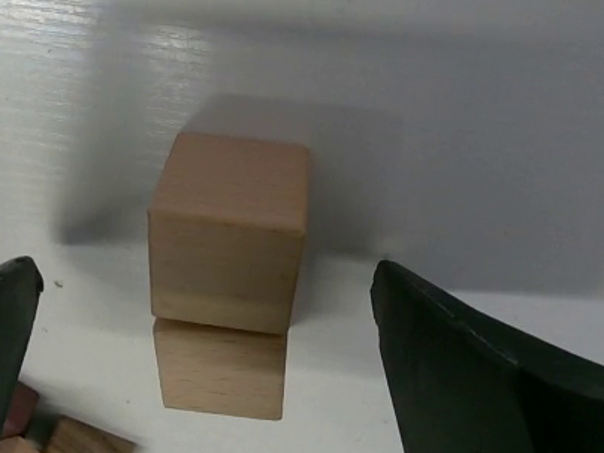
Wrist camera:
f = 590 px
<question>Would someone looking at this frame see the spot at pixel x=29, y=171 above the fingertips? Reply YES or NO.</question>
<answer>YES.</answer>
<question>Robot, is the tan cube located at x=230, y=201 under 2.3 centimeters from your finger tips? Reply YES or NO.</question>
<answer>NO.</answer>
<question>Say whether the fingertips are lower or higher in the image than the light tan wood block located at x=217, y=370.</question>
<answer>Higher.</answer>
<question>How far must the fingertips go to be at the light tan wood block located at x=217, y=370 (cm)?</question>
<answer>2.6 centimeters.</answer>
